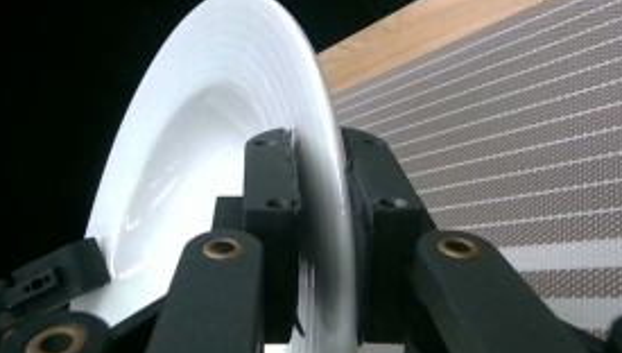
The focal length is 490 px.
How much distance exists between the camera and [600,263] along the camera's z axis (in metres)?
0.194

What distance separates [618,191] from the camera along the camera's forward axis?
20.2cm

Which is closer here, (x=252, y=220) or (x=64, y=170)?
(x=252, y=220)

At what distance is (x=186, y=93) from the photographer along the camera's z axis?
0.192 m

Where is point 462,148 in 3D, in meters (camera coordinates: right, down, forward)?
(0.081, -0.016, 0.273)

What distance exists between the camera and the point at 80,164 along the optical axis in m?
1.186

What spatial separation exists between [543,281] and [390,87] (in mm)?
186

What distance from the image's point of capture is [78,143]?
3.895 ft

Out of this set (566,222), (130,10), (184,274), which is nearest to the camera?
(184,274)

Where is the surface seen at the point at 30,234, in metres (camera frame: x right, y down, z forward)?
(-0.649, 0.134, 1.097)

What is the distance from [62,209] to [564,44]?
3.793 feet

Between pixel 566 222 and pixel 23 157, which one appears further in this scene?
pixel 23 157

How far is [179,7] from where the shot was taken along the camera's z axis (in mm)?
1395

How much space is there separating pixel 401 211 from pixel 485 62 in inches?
9.72

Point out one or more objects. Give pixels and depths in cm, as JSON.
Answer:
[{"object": "mat", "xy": [586, 98], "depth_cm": 23.2}, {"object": "plate", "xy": [225, 98], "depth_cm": 17.4}]

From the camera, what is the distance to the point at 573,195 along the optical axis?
21.4 cm

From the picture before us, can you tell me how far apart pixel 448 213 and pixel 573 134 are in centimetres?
6.7

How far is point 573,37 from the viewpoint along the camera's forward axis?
10.08 inches
